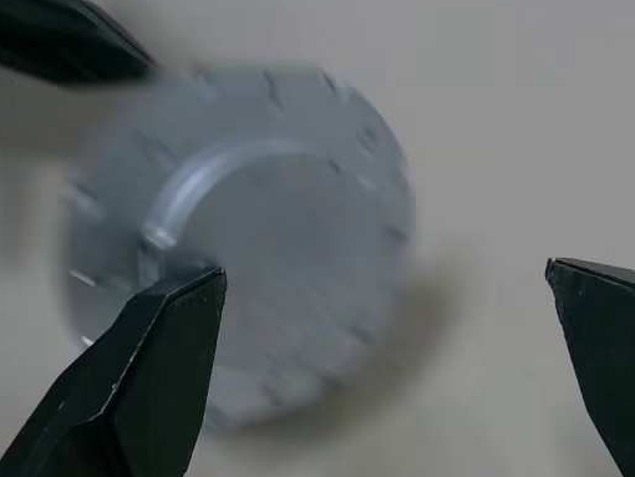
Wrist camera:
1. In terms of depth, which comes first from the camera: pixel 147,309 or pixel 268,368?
pixel 147,309
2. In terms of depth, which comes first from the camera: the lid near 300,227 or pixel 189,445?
pixel 189,445
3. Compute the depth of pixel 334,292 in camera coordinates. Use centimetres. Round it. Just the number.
13
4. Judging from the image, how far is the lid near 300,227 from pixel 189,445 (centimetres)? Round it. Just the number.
6
